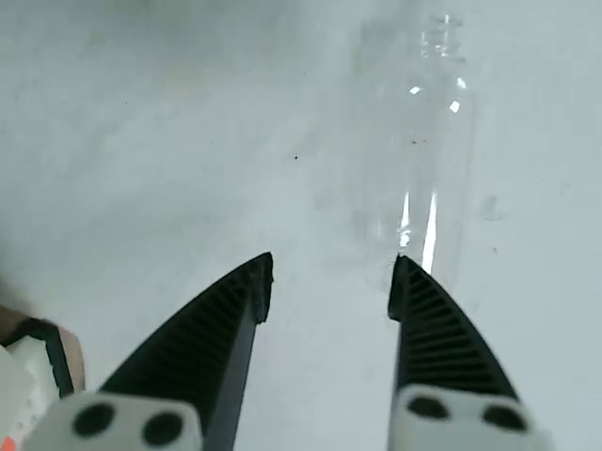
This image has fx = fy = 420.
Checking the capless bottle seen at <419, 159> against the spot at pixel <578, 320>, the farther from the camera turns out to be the spot at pixel <578, 320>.
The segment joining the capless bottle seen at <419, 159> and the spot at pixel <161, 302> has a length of 14.6 centimeters.
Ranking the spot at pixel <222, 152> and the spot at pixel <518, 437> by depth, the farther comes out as the spot at pixel <222, 152>.
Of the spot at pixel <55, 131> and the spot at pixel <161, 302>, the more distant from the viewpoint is the spot at pixel <161, 302>.
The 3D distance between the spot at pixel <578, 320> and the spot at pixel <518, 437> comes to 21.0 centimeters.
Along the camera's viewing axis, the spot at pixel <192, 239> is 20.6 centimeters out.
